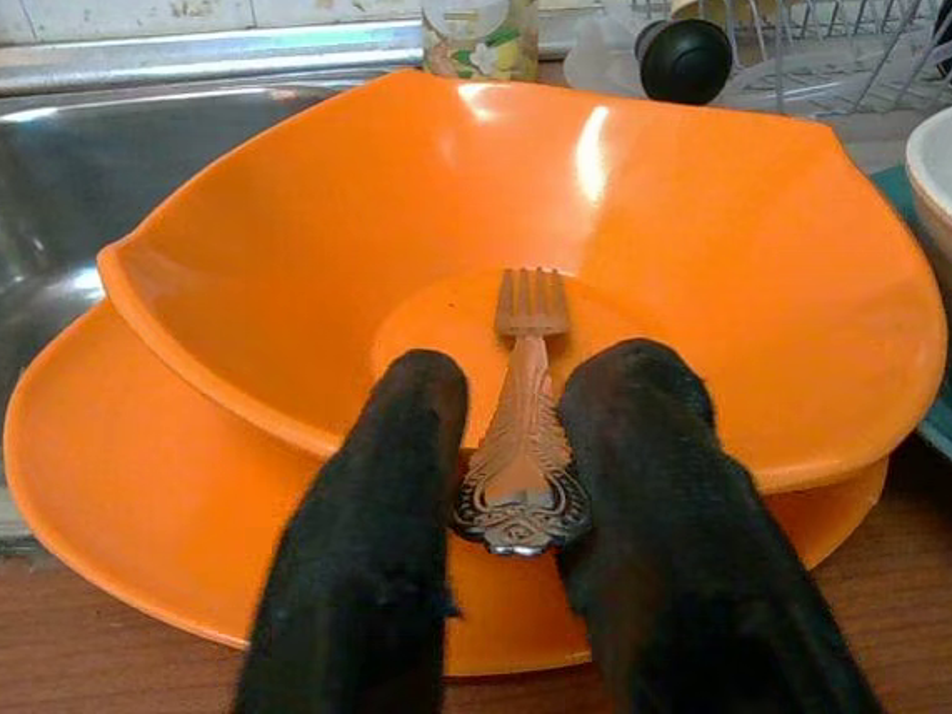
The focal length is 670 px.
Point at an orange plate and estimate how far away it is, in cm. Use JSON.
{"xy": [349, 239], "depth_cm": 22.7}
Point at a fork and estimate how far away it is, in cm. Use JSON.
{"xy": [519, 501], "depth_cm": 8.8}
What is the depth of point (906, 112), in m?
0.356
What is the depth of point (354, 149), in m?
0.239
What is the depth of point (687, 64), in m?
0.344
